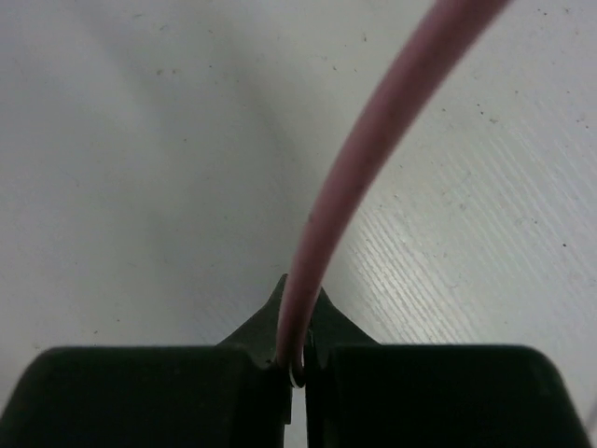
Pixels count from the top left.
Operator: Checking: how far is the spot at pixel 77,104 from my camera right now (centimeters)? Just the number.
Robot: 16.2
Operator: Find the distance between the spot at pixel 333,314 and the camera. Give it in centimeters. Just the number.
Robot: 10.0
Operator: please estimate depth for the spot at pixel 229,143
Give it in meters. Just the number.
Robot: 0.160
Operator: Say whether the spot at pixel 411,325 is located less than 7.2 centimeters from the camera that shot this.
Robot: No.
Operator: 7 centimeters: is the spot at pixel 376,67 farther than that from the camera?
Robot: Yes.
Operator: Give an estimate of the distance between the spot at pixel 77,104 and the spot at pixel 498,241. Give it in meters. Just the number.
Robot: 0.195
